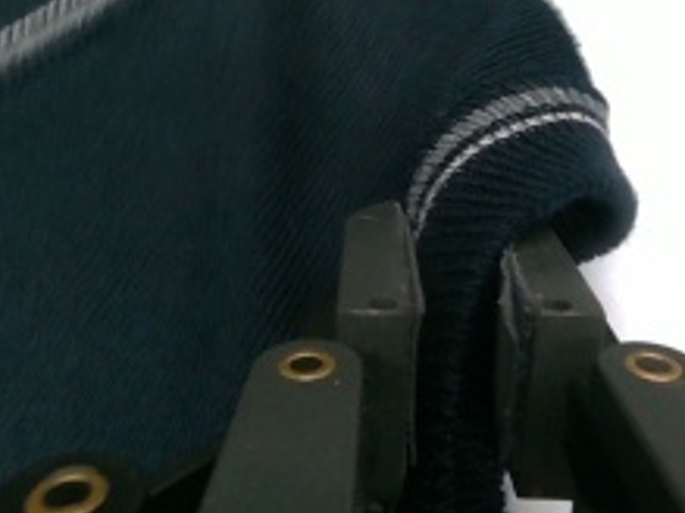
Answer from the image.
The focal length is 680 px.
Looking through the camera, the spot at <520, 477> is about 8.0 centimeters away.
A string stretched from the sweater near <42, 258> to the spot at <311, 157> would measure 4.2 centimeters.
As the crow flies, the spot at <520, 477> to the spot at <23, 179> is 8.4 centimeters.
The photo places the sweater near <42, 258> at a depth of 10.2 centimeters.
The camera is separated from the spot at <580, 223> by 9.7 centimeters.
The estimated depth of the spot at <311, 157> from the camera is 10.7 centimeters.
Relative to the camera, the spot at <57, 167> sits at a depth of 10.8 centimeters.
